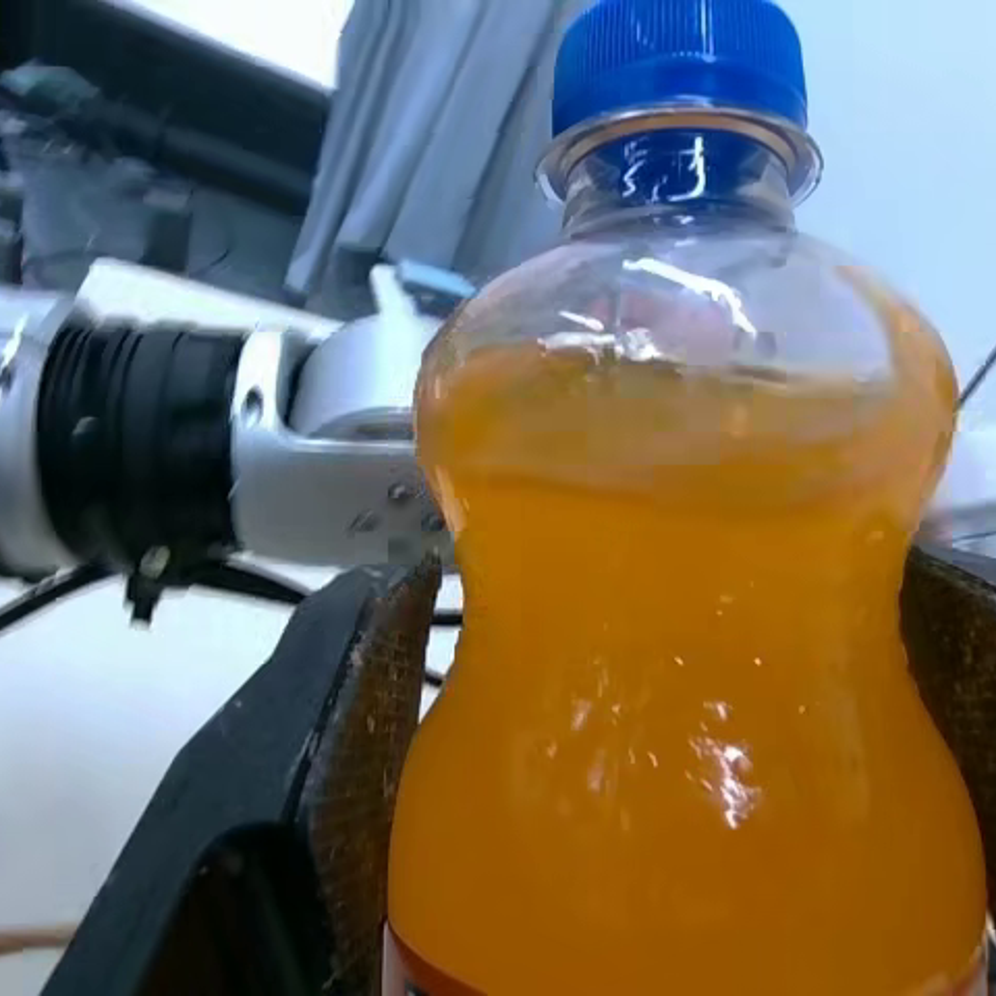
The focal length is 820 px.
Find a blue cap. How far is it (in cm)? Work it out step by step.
Pixel: (635, 52)
Opposite edges: (557, 67), (802, 61)
Size in the image = sqrt((802 - 557)^2 + (67 - 61)^2) = 245 px
Physical size: about 2.7 cm
Distance from the camera = focal length * physical size / size in the image = 820 * 2.7 / 245 = 9.0 cm
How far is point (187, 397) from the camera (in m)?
0.184
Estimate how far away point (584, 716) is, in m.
0.077
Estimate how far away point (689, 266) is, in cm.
8.2
